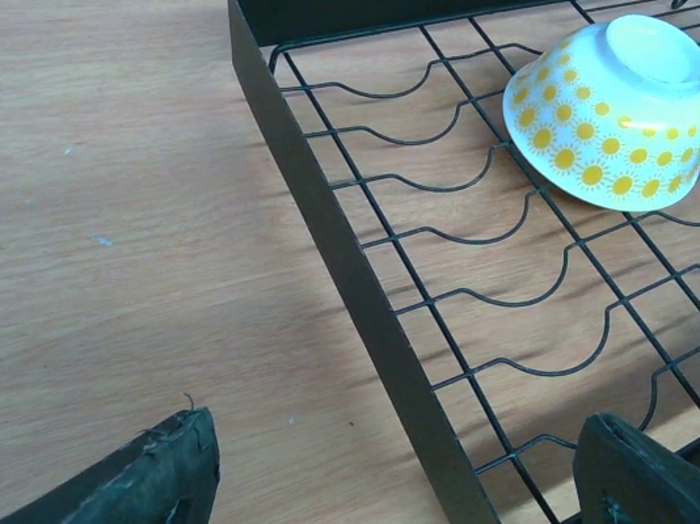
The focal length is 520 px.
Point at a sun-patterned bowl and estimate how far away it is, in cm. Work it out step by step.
Location: (610, 113)
Opposite edges: (583, 200), (634, 14)
Span in pixels = sqrt((634 - 583)^2 + (200 - 14)^2) = 193 px
Actual span: about 10.1 cm
Distance = focal length * actual span / span in pixels = 520 * 10.1 / 193 = 27.2 cm
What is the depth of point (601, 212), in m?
0.30
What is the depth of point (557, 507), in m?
0.22
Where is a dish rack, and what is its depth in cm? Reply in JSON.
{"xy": [438, 26], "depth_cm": 34.7}
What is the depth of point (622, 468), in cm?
7.5
